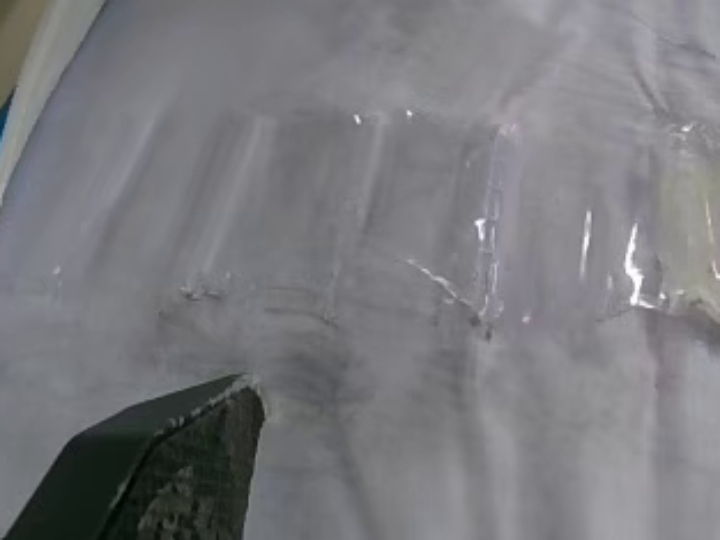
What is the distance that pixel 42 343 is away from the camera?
0.383 ft

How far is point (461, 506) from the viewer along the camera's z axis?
0.312 feet

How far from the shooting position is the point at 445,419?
10.1 cm

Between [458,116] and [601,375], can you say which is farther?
[458,116]

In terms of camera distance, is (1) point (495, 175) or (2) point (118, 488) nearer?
(2) point (118, 488)

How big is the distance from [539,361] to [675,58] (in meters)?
0.055

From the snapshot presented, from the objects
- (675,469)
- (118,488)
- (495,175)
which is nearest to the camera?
(118,488)

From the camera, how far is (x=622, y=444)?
95 mm

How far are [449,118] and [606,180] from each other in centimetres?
2.5

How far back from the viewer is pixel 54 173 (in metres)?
0.136

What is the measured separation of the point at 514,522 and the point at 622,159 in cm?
5.2

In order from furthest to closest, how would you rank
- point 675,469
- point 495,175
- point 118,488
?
point 495,175, point 675,469, point 118,488

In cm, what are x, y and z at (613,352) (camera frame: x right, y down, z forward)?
(2.9, 1.0, 10.2)

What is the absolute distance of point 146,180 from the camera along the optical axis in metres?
0.132

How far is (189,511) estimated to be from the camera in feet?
0.278

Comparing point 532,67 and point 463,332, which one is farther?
point 532,67

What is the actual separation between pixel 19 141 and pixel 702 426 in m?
0.104

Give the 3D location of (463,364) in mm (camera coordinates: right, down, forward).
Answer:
(12, 11, 105)

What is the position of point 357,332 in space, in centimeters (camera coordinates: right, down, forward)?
(0.0, 0.8, 11.0)

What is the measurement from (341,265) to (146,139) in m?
0.039

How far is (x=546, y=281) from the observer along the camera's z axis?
109 millimetres

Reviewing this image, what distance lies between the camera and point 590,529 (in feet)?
0.297
